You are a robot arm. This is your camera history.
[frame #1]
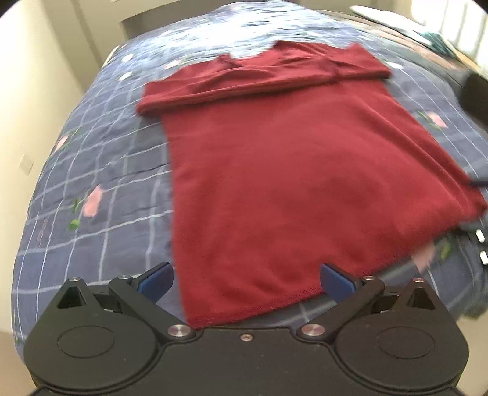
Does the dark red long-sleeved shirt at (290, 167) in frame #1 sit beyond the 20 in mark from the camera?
nope
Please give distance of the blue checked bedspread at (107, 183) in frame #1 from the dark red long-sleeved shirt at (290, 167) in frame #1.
Roughly 10.2 in in a straight line.
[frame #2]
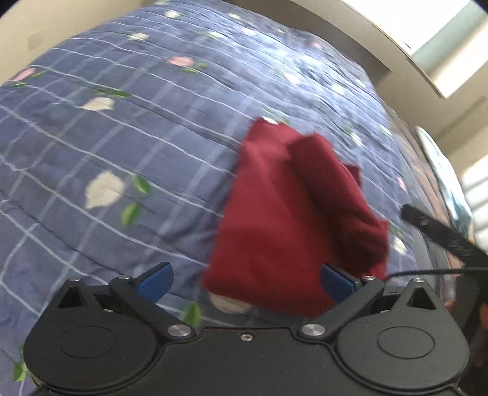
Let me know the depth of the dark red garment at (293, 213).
The camera is 9.3 in from the dark red garment at (293, 213).
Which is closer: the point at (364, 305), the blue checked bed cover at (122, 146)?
Looks like the point at (364, 305).
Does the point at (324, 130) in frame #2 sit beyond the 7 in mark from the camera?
yep
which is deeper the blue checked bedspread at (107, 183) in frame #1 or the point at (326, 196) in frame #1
It would be the blue checked bedspread at (107, 183) in frame #1.
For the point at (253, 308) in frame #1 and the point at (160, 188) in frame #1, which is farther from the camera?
The point at (160, 188) in frame #1 is deeper.
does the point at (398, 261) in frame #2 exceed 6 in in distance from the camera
yep
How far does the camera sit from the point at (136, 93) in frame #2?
Approximately 11.8 in.
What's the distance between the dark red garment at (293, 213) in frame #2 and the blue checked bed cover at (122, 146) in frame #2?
8.8 in
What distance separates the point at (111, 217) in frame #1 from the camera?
Close to 10.1 in.
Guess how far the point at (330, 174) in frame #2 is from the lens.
9.4 in or so.
